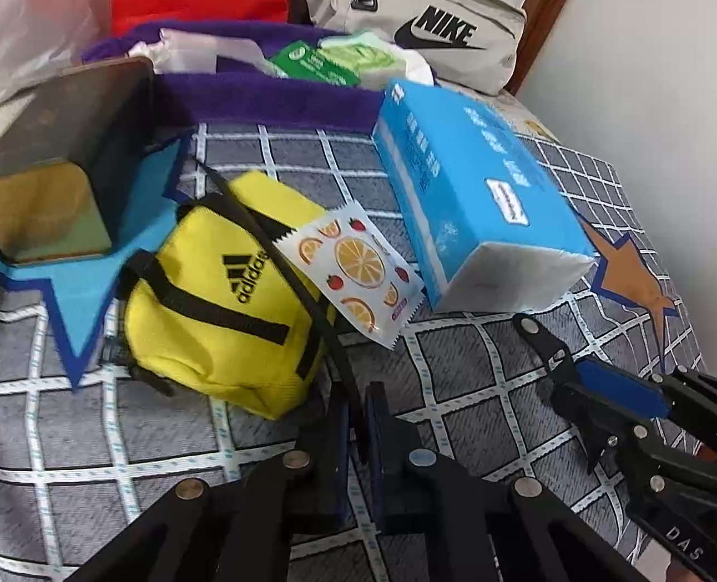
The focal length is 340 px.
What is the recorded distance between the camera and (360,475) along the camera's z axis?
0.115 meters

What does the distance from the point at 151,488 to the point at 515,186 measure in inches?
7.98

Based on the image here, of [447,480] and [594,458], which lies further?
[594,458]

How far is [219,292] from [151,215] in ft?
0.261

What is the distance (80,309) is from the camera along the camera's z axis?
0.381 feet

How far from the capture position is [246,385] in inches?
3.90

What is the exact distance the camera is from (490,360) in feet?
0.519

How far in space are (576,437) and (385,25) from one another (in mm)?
458

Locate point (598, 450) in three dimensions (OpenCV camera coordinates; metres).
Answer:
(0.119, 0.077, 0.124)

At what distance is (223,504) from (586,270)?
0.634 ft

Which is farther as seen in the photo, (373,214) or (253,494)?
(373,214)

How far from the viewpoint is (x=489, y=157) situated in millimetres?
160

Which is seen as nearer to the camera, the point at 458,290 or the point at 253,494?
the point at 253,494

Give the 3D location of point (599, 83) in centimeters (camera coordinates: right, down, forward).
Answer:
(44.7, -39.2, 42.6)

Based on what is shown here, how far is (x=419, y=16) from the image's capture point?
1.071 ft

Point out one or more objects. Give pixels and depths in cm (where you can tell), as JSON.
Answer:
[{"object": "yellow fabric pouch", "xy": [220, 303], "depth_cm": 11.5}, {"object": "bed", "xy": [28, 419]}]

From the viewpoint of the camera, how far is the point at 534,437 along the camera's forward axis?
143mm

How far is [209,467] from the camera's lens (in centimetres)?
10.0
